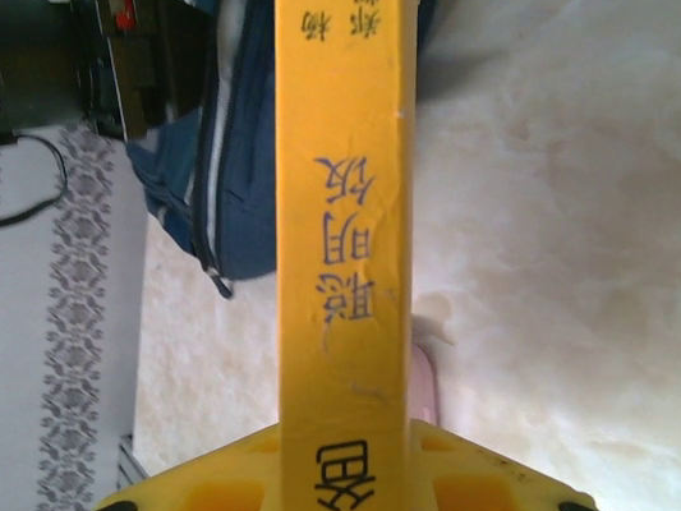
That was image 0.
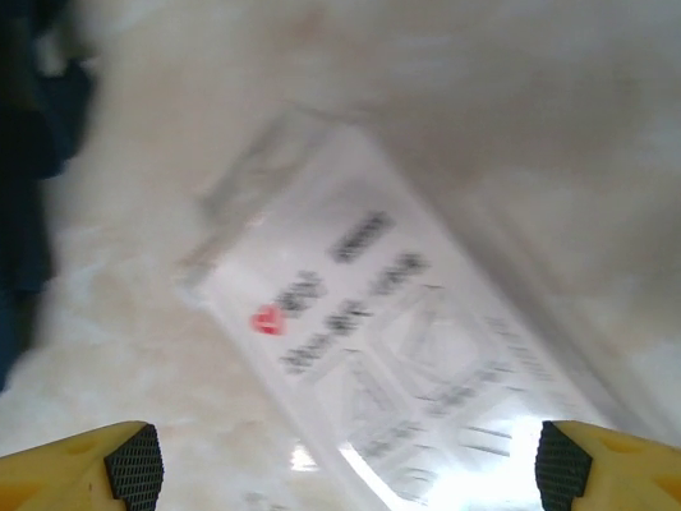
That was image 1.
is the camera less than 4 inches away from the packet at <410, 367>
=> No
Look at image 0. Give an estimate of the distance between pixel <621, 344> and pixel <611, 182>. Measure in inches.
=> 2.6
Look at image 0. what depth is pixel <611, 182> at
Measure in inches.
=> 8.0
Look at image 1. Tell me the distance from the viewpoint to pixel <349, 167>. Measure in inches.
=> 5.4
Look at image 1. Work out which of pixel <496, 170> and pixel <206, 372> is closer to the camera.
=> pixel <496, 170>
